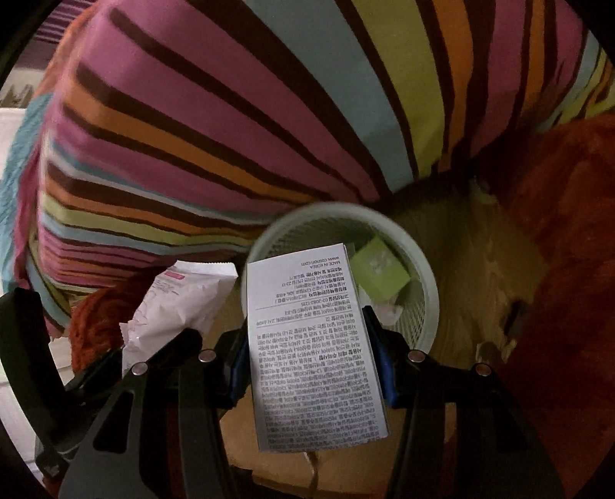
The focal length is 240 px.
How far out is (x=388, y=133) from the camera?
0.152m

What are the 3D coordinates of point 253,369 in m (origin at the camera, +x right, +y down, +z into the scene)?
(-0.024, 0.048, 0.085)

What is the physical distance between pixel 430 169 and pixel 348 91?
166 mm

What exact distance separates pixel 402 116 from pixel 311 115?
6.5cm

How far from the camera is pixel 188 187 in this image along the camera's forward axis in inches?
6.17

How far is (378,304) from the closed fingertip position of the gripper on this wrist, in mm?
263

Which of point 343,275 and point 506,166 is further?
point 506,166

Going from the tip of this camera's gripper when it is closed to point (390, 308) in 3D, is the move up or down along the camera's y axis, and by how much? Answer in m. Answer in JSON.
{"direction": "down", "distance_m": 0.058}

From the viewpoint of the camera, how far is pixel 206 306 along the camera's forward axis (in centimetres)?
14.5

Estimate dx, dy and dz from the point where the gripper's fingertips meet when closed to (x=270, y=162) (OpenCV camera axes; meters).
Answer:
(-0.031, -0.100, 0.030)

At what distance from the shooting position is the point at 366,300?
1.215 feet

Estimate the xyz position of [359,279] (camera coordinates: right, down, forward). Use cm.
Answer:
(7.2, 4.4, 35.5)

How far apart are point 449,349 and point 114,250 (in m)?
0.604

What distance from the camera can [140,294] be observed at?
293mm

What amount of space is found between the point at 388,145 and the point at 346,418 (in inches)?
7.19

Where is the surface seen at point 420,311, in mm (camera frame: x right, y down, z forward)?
(128, 71, 253)

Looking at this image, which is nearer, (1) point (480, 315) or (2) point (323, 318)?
(2) point (323, 318)

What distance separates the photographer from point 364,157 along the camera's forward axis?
182 millimetres

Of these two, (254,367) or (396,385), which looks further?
(254,367)

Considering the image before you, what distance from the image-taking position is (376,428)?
0.066 m

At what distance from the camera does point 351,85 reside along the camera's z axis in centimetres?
10.4

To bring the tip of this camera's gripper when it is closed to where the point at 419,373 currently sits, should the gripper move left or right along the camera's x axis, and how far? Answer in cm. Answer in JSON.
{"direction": "right", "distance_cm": 3.4}

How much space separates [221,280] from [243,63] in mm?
130

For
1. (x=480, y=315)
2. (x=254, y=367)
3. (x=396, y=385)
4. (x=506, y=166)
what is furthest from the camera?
(x=480, y=315)

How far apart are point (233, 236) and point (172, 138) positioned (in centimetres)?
19.0

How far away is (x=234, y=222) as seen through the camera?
9.71 inches

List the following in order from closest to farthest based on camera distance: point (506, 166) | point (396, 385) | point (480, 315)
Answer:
point (396, 385) → point (506, 166) → point (480, 315)
